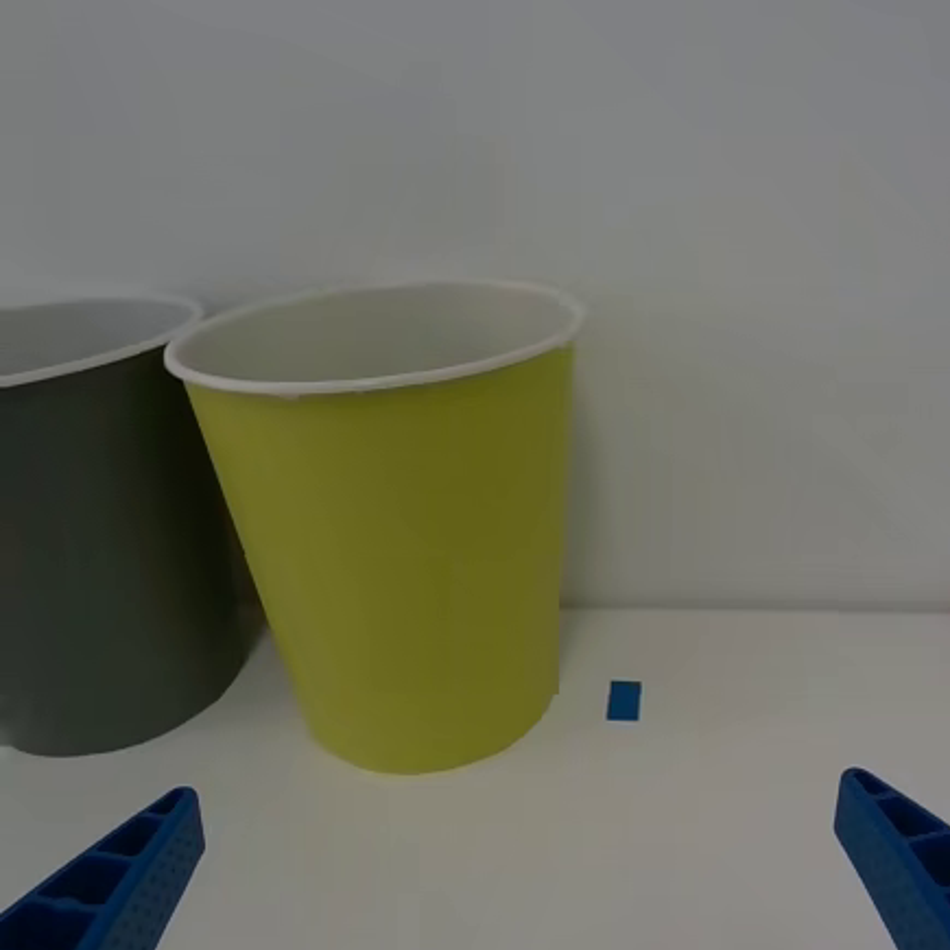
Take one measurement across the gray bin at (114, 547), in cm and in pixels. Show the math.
Physical size ≈ 27.3 cm
Edges: (122, 300), (122, 745)
Size in the image = 745 - 300 = 445 px
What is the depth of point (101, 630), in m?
0.462
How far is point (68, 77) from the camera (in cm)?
48.1
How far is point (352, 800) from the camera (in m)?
0.461
